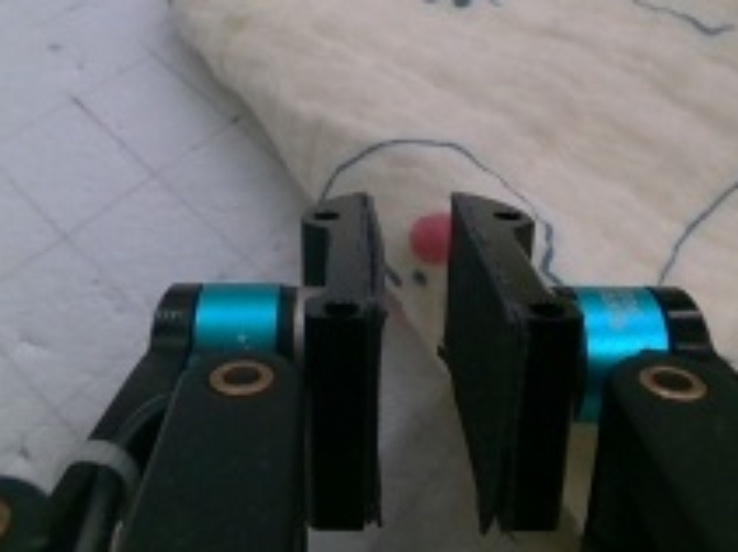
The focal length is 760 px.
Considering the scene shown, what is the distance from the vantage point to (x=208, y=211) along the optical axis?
13.5cm

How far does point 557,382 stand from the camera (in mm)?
78

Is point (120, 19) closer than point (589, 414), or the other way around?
point (589, 414)

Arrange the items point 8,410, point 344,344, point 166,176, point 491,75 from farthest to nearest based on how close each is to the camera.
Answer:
point 491,75
point 166,176
point 8,410
point 344,344

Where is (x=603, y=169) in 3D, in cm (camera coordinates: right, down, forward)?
(4.6, -2.1, 15.1)

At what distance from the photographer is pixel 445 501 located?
0.118 m

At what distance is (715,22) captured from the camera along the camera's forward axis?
18.6 centimetres

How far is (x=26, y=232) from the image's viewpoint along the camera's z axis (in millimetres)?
126

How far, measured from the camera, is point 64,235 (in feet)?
0.416

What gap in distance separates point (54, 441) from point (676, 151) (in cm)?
13.0

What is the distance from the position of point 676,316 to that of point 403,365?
4.0 centimetres

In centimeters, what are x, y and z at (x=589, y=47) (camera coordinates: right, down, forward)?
(5.0, -5.2, 17.1)

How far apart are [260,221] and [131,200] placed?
0.023 m

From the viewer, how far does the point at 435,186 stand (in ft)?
0.391

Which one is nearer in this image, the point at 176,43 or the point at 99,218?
the point at 99,218

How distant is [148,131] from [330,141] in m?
0.039

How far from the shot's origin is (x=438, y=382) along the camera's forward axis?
0.362ft

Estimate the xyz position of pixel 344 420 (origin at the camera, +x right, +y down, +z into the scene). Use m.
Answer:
(-0.003, 0.014, 0.077)

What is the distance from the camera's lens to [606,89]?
0.540ft

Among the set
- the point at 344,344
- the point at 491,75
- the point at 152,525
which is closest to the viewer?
the point at 152,525

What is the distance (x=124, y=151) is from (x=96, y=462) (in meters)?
0.084

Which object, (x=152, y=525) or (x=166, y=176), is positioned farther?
(x=166, y=176)
